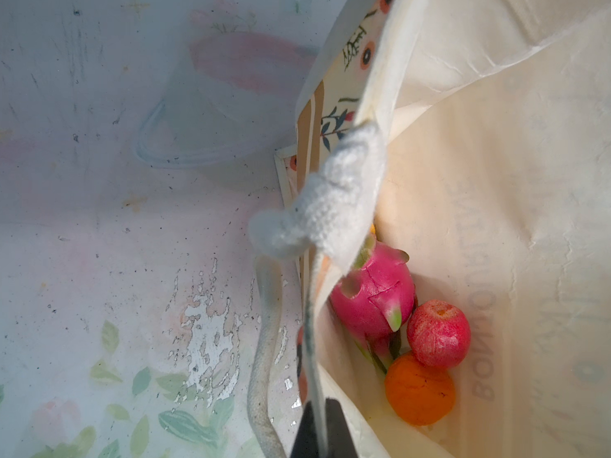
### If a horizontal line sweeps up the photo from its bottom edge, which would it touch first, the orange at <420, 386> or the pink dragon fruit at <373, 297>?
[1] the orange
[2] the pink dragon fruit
[1]

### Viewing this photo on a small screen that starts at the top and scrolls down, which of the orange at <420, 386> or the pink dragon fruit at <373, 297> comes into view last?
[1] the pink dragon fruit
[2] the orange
[2]

